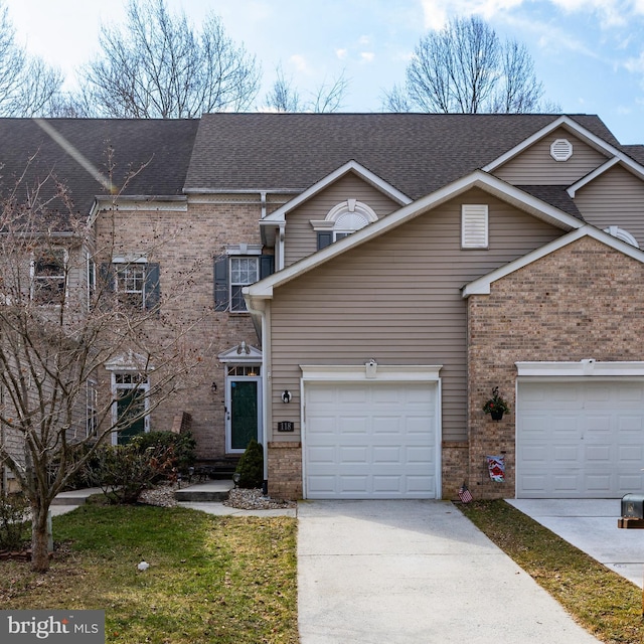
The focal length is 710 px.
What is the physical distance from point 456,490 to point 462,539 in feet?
9.09

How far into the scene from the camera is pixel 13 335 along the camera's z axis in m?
8.05

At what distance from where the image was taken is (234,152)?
60.9ft

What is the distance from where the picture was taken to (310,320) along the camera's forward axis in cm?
1236

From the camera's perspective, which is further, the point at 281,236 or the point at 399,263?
the point at 281,236

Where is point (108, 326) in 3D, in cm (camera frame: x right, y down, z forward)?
(-254, 5, 843)

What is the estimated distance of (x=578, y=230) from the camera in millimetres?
11898

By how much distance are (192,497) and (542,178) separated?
10.9 meters

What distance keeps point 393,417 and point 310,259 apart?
3109 millimetres

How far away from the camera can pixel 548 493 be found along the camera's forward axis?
1215 centimetres

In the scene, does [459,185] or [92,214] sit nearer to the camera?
[459,185]

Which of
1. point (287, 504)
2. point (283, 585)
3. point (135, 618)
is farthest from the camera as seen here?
point (287, 504)

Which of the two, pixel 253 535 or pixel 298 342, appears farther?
pixel 298 342

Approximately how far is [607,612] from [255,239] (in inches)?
494

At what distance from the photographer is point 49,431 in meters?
8.18

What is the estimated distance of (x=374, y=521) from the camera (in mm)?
10578

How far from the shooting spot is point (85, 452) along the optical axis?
12.8 m

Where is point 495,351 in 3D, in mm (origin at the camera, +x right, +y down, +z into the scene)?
(2933, 502, 11992)

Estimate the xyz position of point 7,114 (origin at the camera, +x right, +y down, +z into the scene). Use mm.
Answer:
(-12560, -8300, 28344)

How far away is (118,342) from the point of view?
7.78 m

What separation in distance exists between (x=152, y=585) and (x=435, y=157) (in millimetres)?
14171

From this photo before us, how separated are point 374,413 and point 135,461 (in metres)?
4.12

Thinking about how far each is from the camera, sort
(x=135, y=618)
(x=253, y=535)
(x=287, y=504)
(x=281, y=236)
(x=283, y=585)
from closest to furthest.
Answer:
(x=135, y=618) < (x=283, y=585) < (x=253, y=535) < (x=287, y=504) < (x=281, y=236)
